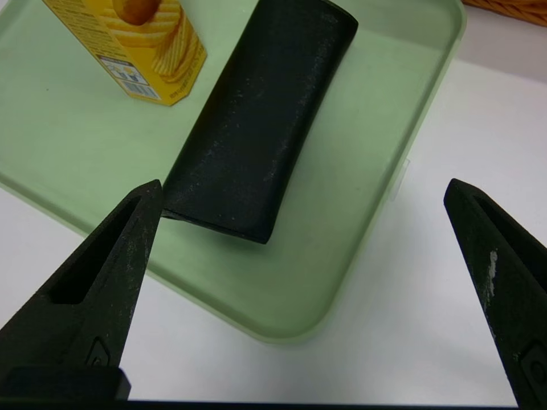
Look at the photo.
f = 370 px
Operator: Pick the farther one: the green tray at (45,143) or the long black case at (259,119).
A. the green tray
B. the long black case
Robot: A. the green tray
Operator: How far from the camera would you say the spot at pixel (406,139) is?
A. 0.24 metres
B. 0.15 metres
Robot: A. 0.24 metres
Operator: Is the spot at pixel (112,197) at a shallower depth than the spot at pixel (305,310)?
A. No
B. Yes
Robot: A. No
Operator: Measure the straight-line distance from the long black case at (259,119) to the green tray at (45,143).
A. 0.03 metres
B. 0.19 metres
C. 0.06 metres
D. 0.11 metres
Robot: B. 0.19 metres
